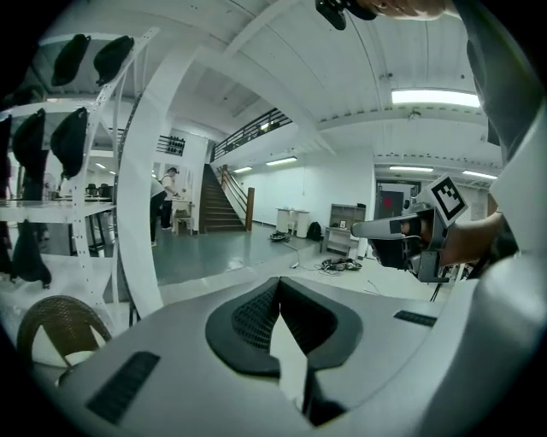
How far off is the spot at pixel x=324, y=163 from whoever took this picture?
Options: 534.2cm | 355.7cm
355.7cm
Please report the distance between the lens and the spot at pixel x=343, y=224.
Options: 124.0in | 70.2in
124.0in
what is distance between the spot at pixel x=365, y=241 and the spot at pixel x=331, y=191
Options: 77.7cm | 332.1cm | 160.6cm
160.6cm
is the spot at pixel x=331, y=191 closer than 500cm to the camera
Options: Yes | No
Yes
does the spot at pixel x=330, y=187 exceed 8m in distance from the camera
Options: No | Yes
No
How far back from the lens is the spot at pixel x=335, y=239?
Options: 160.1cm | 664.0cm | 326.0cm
326.0cm
